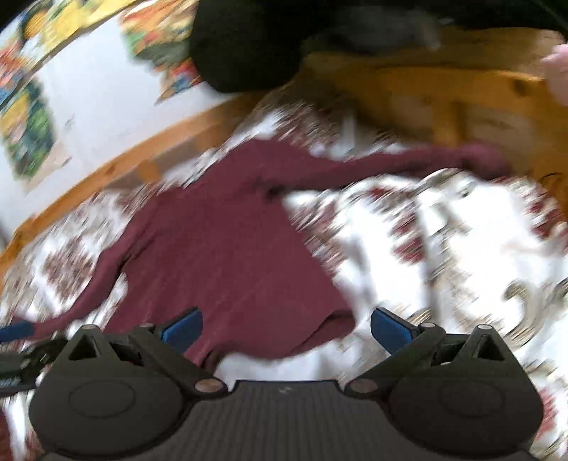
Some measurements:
From the camera's point of view, how much farther is the spot at pixel (201, 200) than the spot at pixel (377, 82), in cm? A rough figure will do. Format: JSON
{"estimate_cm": 10}
From the camera's point of view, how much farther is the spot at pixel (290, 123) than the spot at pixel (232, 62), in cm? A rough figure will do. Format: JSON
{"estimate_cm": 12}
From the camera's point of view, how much farther is the spot at pixel (357, 37) than the spot at pixel (470, 195), in cm? A rough figure will do. Format: JSON
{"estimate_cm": 9}
How far is the spot at pixel (432, 182) from me, looking through this camera, in cm? A rough figure will do. Format: JSON
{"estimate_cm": 25}
Estimate the real-world distance between the spot at pixel (432, 182) and the spot at pixel (201, 200). (Unit: cm) A rough figure will do. Format: JSON
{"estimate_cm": 44}
Estimate, in the real 3D scene, the distance from the spot at pixel (470, 195) to the spot at pixel (290, 123). (Unit: cm) A rough figure will do. Format: JSON
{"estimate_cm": 43}
